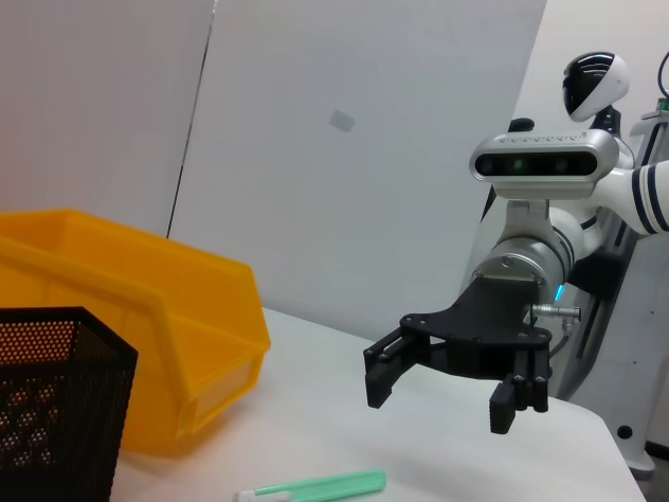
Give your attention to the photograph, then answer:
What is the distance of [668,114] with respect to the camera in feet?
6.12

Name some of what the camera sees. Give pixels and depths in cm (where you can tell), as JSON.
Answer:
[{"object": "black mesh pen holder", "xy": [51, 411]}, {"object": "yellow trash can", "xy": [157, 346], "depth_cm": 41.3}]

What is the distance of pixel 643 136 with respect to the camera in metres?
1.97

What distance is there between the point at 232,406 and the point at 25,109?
1.002 ft

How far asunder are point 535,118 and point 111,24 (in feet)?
6.46

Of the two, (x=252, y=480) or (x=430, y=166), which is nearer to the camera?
(x=252, y=480)

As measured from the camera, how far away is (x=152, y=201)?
80.8 centimetres

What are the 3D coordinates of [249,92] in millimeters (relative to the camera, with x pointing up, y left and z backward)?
(202, 108, -823)

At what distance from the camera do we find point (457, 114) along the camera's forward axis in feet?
2.58

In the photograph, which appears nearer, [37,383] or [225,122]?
[37,383]

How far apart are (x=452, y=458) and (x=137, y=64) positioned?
19.87 inches

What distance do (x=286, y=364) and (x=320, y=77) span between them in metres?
0.36

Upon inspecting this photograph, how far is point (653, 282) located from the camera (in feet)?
6.26

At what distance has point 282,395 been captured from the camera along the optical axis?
1.938ft

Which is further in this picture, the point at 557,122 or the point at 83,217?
the point at 557,122

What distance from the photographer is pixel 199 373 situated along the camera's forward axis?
536 millimetres

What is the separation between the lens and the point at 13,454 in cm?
30.0

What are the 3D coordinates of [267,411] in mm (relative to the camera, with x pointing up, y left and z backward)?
(-137, 57, -552)
